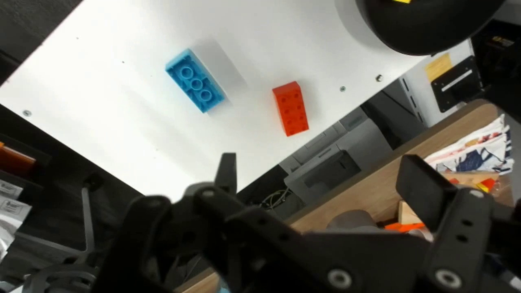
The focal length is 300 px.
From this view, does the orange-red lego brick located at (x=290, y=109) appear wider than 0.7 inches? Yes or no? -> yes
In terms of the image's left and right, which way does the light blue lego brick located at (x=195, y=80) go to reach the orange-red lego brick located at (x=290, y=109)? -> right
